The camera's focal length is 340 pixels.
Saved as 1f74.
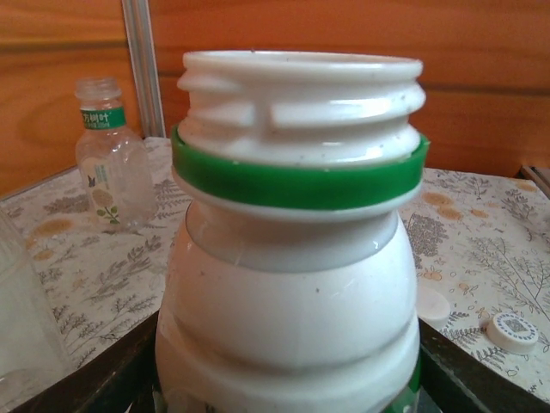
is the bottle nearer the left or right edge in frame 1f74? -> left
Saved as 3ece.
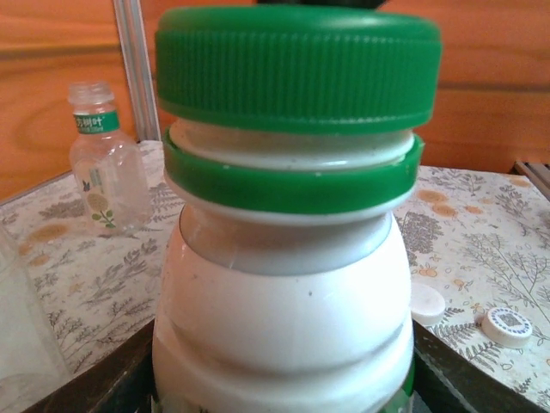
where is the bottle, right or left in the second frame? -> left
